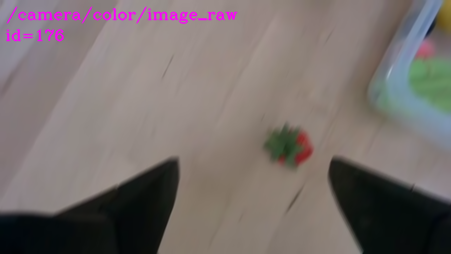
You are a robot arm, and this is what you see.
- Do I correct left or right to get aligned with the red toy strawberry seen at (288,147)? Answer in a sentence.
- The red toy strawberry seen at (288,147) lies to the gripper's right.
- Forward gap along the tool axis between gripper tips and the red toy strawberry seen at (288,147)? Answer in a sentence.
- The axial distance from the jaws to the red toy strawberry seen at (288,147) is 3.5 inches.
